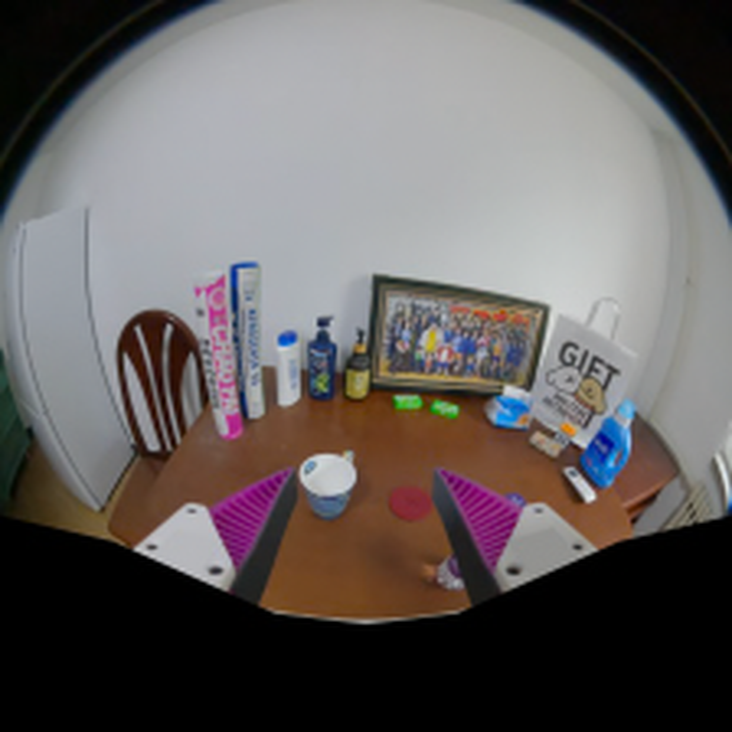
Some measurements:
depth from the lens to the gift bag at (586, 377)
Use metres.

0.648 m

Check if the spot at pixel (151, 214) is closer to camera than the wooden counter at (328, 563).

no

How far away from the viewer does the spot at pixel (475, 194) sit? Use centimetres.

72.0 cm

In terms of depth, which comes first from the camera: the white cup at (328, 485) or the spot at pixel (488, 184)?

the white cup at (328, 485)

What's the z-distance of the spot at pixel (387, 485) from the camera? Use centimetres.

56.0 cm

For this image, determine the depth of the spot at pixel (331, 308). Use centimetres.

87.1 cm

